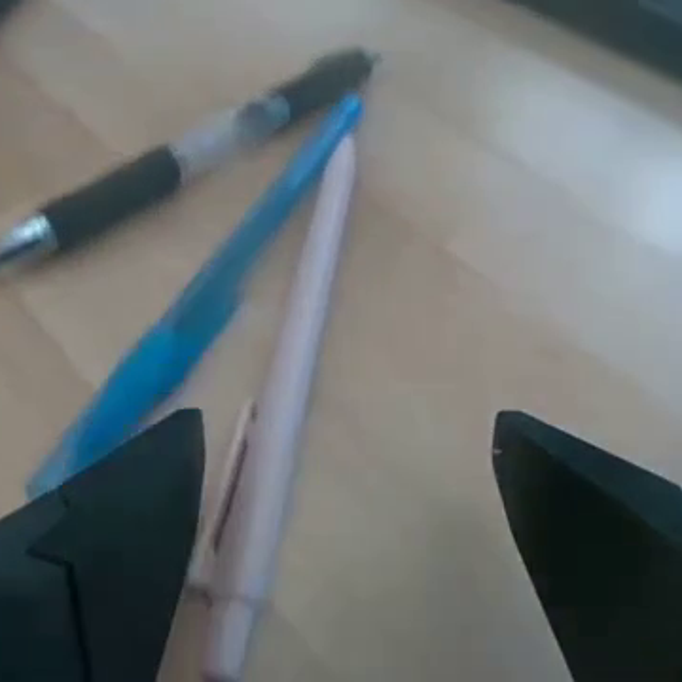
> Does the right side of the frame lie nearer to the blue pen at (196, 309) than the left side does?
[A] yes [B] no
[B] no
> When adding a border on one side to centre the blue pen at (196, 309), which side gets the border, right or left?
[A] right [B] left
[B] left
